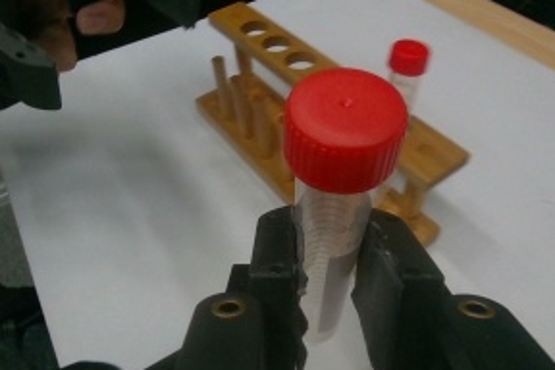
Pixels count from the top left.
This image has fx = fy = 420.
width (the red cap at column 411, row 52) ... 1.8 cm
